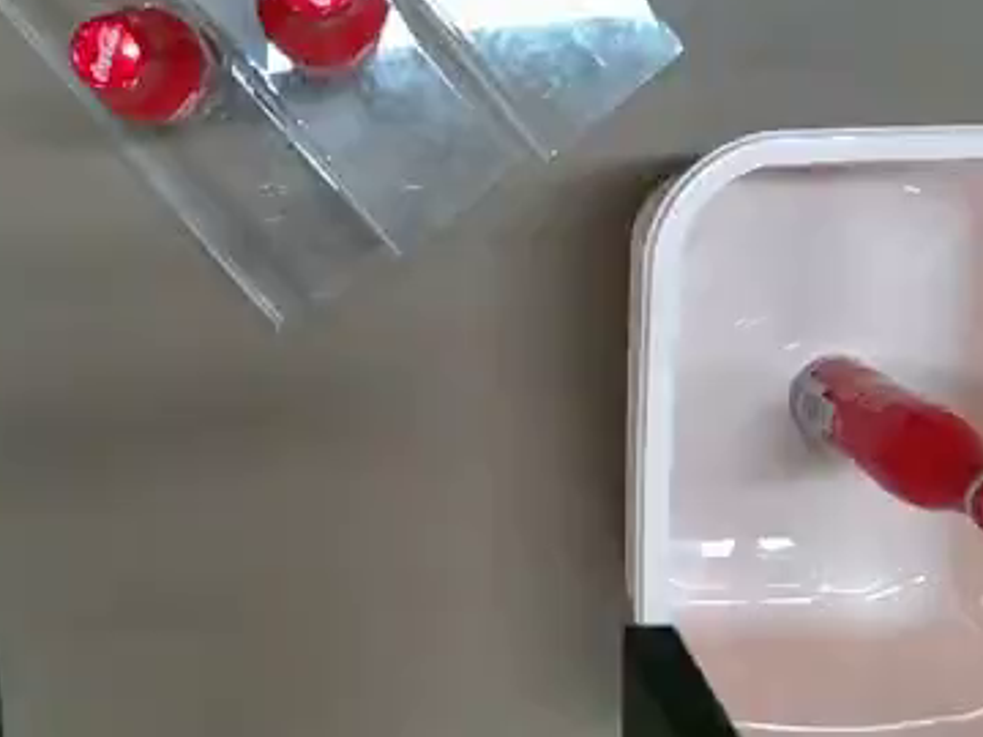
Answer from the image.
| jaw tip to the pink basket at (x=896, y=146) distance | 15.9 in. |
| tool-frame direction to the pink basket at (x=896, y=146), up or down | Up. |
